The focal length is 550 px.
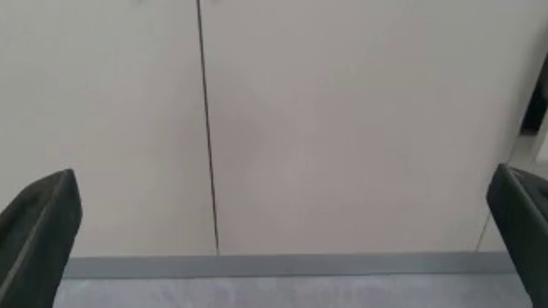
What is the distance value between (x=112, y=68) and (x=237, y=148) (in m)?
0.190

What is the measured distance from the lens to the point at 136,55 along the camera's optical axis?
646mm

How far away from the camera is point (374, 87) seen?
2.270ft

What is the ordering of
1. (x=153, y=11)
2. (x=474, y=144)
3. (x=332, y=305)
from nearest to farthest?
(x=153, y=11) → (x=474, y=144) → (x=332, y=305)

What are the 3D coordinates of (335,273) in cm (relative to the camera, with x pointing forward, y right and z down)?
(100.1, 11.1, 21.8)

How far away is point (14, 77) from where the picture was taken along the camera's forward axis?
0.656 metres

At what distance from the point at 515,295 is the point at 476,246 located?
158mm

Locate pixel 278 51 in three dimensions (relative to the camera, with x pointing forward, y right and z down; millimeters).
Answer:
(655, 3, -118)

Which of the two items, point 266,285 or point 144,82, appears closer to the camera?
point 144,82

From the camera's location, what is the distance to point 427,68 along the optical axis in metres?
0.679

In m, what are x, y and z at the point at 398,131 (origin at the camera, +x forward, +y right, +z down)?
(0.735, 0.161, -0.029)

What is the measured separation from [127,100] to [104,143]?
0.078m

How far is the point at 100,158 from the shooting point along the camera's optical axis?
739mm

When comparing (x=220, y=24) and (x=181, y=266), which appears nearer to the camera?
(x=220, y=24)

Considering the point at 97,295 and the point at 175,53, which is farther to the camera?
the point at 97,295

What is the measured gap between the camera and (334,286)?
3.212 feet

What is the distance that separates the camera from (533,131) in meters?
0.748

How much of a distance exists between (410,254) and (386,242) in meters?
0.123

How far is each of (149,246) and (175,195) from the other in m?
0.120

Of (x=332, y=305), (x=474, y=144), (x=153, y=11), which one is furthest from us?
(x=332, y=305)

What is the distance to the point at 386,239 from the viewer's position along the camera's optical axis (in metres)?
0.870

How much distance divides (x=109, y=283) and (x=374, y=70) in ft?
2.023

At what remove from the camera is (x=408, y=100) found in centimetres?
70.7
